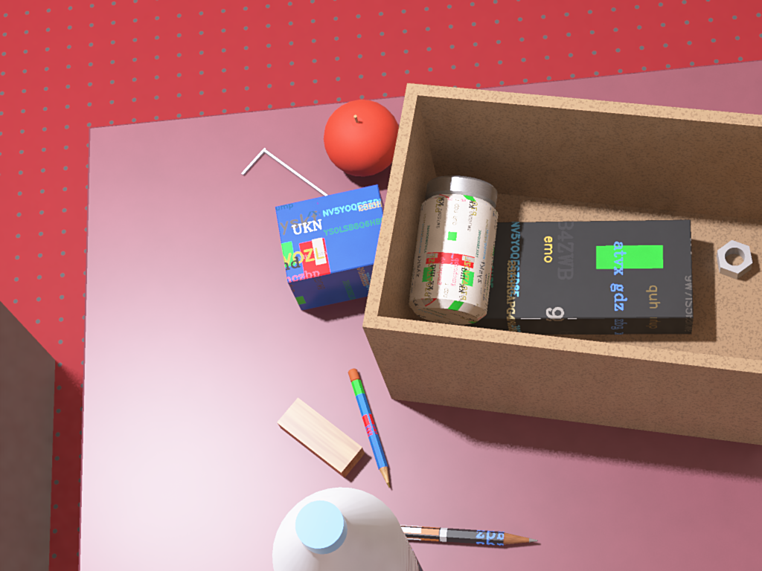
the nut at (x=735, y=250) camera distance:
4.6 feet
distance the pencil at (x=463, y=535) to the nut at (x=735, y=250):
1.1 feet
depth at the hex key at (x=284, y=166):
4.9 feet
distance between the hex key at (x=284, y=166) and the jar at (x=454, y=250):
0.7 feet
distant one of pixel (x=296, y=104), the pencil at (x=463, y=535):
pixel (x=296, y=104)
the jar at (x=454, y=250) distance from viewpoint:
4.3 feet
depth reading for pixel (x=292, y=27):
7.4 feet
